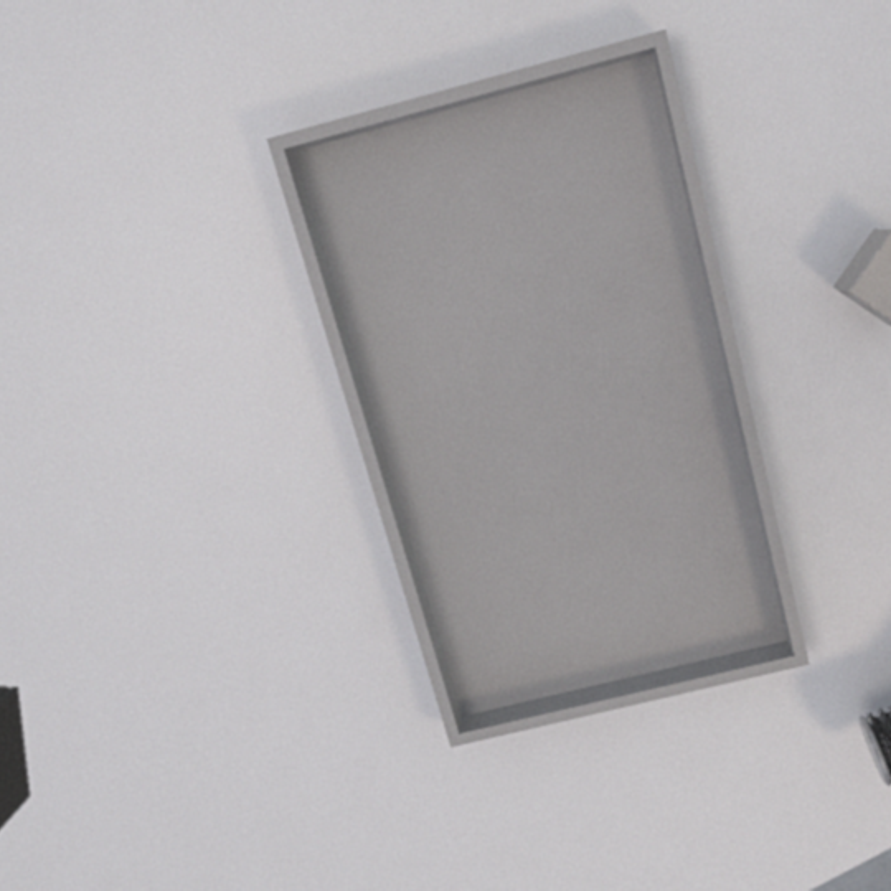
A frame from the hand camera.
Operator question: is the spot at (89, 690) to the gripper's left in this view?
yes
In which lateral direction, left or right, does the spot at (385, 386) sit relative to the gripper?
My answer: left.
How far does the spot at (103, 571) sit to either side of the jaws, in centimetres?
16 cm to the left, approximately.
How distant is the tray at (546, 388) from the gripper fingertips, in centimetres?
26 cm from the fingertips.
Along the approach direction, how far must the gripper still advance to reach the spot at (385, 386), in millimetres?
I'd say 260 mm.
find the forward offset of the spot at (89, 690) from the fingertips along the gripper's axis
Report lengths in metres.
Around 0.26 m forward.
